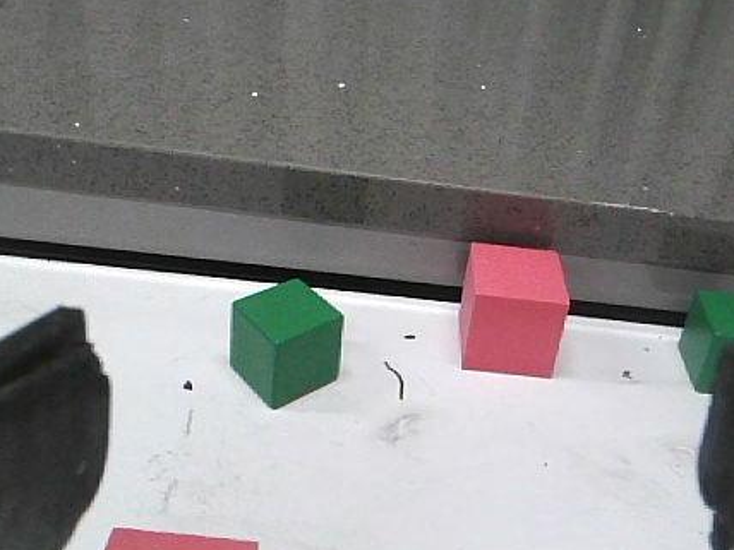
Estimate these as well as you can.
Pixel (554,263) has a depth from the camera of 550 mm.
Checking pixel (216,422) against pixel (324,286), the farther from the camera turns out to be pixel (324,286).
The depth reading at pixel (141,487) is 452 mm.
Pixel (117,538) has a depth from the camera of 354 mm.
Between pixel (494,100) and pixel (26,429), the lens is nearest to pixel (26,429).
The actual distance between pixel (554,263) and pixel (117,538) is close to 316 mm.
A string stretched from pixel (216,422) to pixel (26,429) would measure 416 mm.
